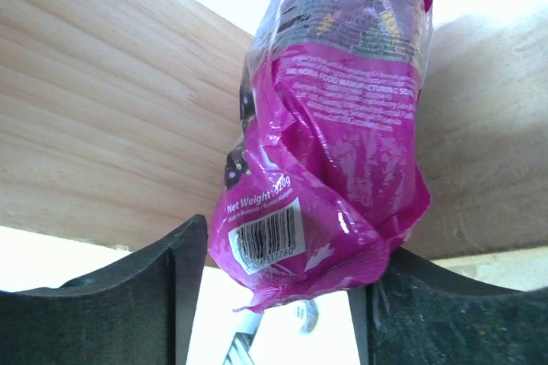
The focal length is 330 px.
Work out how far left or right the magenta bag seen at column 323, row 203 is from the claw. 1.4 centimetres to the right
